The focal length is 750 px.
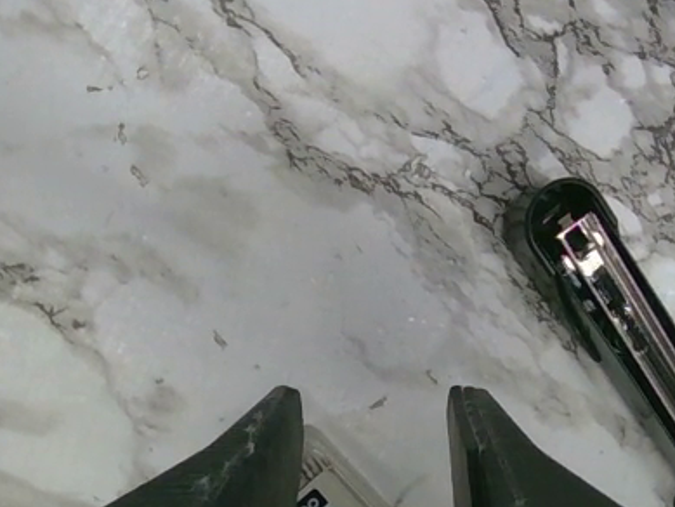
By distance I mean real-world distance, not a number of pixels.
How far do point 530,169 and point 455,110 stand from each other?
0.102 feet

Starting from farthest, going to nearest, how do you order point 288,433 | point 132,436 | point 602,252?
point 132,436 → point 602,252 → point 288,433

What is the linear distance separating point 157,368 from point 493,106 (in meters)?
0.132

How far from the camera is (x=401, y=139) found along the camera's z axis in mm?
233

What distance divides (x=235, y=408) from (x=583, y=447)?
0.124 metres

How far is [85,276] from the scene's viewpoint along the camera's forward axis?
0.228 metres

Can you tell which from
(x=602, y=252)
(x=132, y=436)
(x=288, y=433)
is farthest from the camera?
(x=132, y=436)

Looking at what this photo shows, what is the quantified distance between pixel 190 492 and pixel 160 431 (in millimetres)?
155

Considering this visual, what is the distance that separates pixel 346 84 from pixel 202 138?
45 millimetres

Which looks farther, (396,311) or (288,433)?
(396,311)

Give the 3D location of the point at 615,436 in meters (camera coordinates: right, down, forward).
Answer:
(0.101, 0.066, 0.260)

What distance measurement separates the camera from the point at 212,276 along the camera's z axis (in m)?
0.233

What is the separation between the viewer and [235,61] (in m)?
0.224

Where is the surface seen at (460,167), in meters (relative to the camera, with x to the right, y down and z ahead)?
(0.039, -0.027, 0.237)

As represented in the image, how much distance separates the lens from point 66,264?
0.227 metres

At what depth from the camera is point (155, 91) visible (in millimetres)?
222

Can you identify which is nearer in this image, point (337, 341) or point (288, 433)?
point (288, 433)

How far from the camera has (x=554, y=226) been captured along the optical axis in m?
0.216

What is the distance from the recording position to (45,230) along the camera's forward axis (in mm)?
225

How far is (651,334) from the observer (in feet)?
0.738

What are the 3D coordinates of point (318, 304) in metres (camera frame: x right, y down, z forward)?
(-0.005, 0.016, 0.238)

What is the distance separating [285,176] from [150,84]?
45 mm

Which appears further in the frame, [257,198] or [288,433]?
[257,198]
